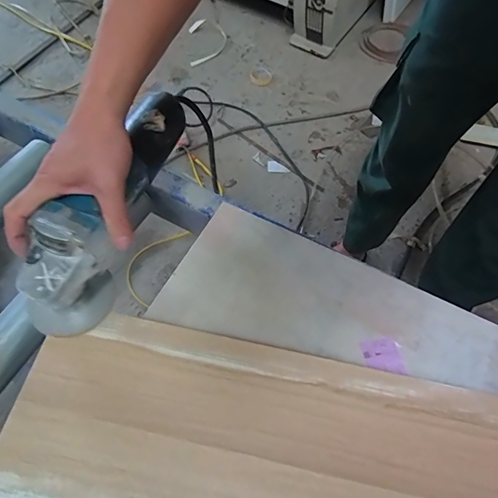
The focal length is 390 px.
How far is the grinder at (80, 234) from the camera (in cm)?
40.3
